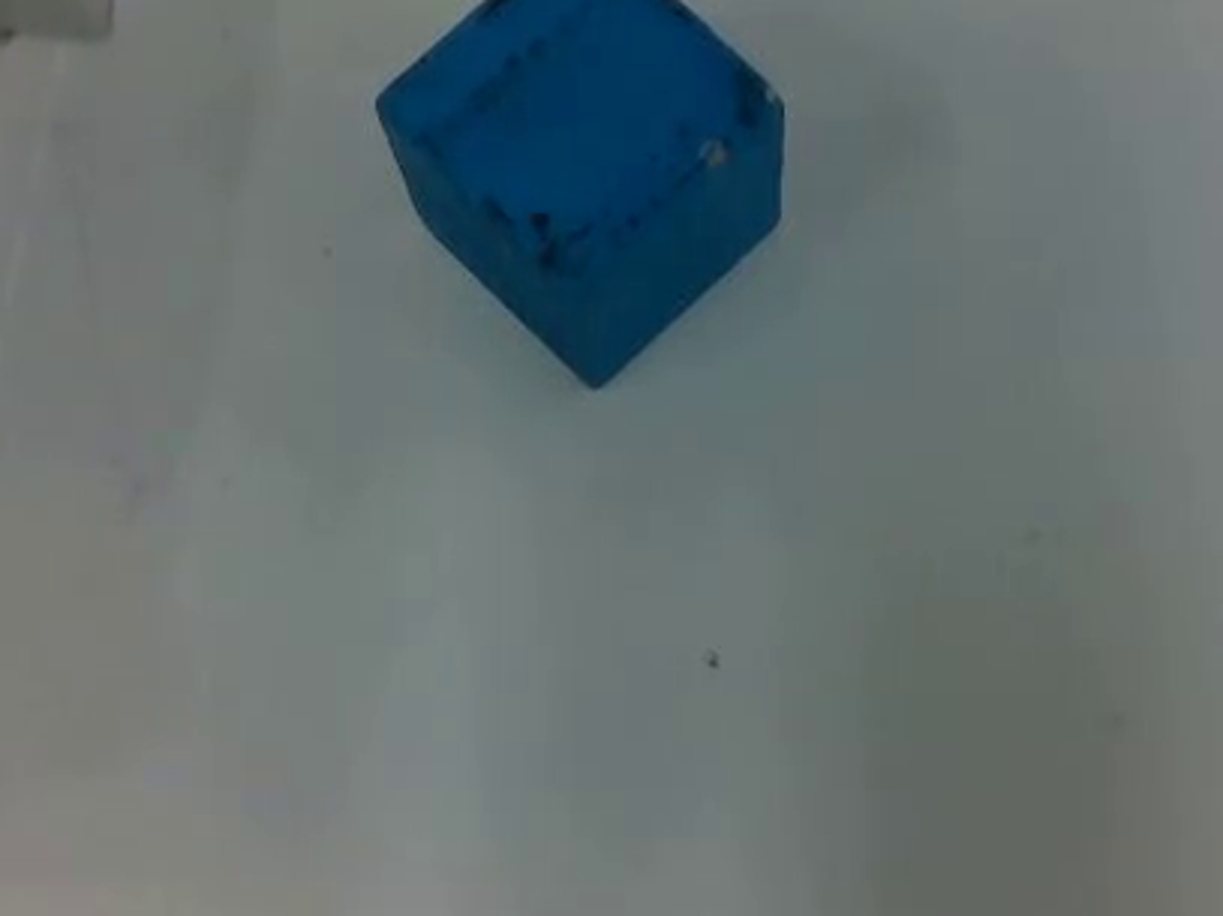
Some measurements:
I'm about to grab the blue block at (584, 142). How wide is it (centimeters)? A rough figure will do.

About 7 cm.

